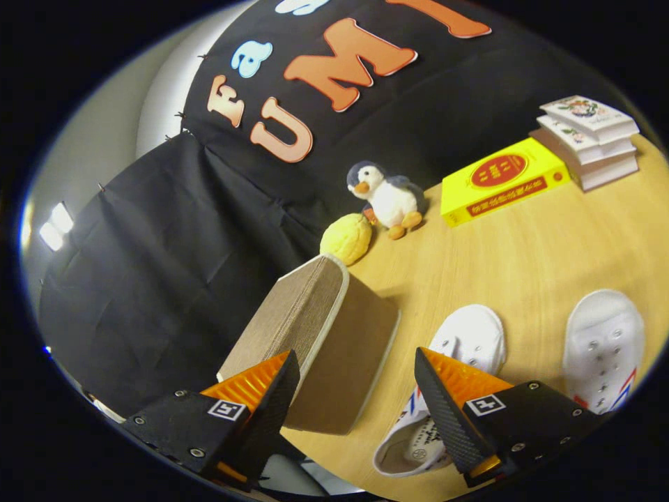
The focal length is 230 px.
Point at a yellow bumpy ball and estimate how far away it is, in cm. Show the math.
Position in the image: (347, 239)
Endpoints: (327, 227), (369, 247)
Apparent size = √((369 - 327)² + (247 - 227)²) = 47 px
Physical size ≈ 13.0 cm
Depth = focal length · physical size / apparent size = 230 · 13.0 / 47 = 63.6 cm
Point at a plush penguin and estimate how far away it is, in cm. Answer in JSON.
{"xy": [389, 198], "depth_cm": 51.5}
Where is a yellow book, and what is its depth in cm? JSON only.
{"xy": [500, 178], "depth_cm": 33.4}
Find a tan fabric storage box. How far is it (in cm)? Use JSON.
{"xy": [347, 362], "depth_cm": 25.9}
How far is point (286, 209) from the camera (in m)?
1.110
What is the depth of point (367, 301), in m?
0.313
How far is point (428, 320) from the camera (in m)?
0.304
